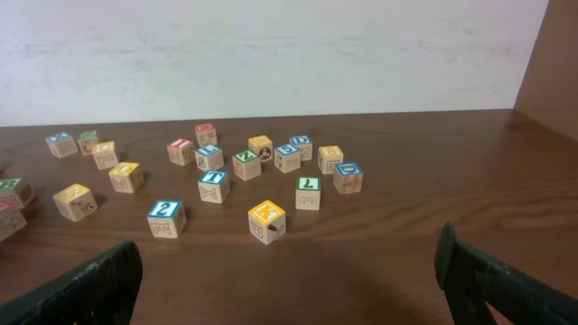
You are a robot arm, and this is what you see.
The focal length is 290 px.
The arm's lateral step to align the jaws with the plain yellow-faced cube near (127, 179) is 21.2 centimetres to the left.
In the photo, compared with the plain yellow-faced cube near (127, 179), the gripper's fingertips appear lower.
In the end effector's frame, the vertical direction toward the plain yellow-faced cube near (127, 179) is down.
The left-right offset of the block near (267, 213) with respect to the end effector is 2.1 centimetres to the left.
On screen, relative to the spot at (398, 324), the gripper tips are higher.
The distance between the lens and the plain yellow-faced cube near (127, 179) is 38.6 centimetres.
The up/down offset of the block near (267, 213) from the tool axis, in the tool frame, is 11.1 centimetres down.
